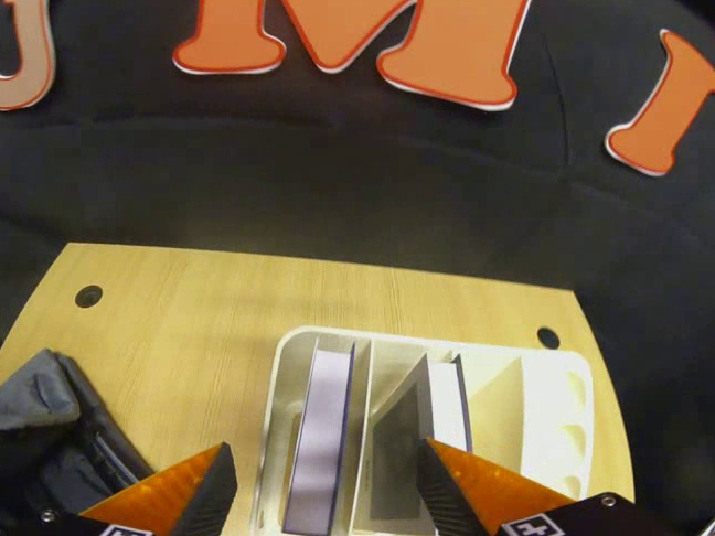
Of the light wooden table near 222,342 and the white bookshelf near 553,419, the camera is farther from the light wooden table.
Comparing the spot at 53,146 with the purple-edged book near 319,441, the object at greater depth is the spot at 53,146.
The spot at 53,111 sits 30.2 centimetres from the camera.
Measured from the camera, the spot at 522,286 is 70.3 centimetres away.
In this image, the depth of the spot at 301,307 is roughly 56.4 centimetres.
